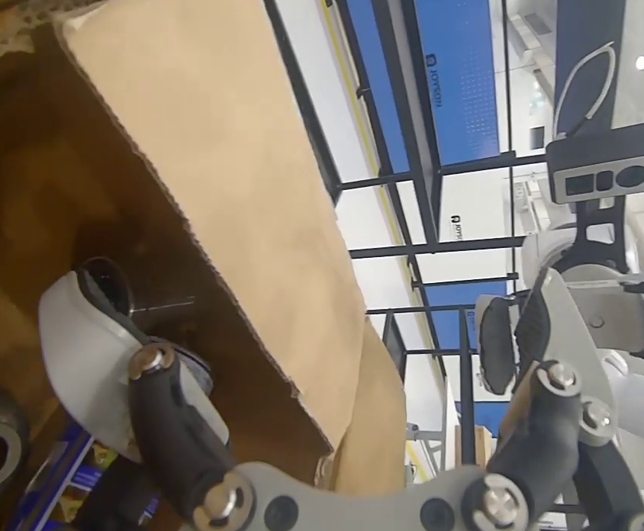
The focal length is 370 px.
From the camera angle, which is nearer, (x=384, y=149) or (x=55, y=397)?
(x=55, y=397)

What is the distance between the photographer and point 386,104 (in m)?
2.772

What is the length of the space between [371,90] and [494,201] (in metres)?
1.449

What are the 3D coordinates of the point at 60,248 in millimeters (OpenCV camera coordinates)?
(-156, -10, 228)

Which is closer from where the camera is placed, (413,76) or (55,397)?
(55,397)

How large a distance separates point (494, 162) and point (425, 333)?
2.914m

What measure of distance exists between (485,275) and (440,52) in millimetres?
2117

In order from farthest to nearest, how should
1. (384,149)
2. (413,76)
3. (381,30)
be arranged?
(384,149) > (413,76) > (381,30)

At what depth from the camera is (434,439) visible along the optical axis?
1864 mm

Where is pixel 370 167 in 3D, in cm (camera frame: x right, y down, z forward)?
(41.5, -84.2, 310.4)

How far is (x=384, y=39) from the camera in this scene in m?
0.581

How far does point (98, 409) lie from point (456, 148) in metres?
3.150

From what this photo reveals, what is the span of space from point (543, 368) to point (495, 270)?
12.365ft

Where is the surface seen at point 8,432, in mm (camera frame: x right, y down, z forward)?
(-157, 83, 189)

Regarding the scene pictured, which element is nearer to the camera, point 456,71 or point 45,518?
point 45,518

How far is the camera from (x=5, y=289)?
0.203 meters

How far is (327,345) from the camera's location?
0.210 m

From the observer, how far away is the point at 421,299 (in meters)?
3.829

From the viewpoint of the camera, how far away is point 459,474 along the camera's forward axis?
60 millimetres

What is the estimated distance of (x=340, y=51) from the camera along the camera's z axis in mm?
2688

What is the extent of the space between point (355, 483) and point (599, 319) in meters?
0.186

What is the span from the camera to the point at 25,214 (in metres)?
0.213

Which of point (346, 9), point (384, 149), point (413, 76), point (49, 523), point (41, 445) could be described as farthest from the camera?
point (384, 149)
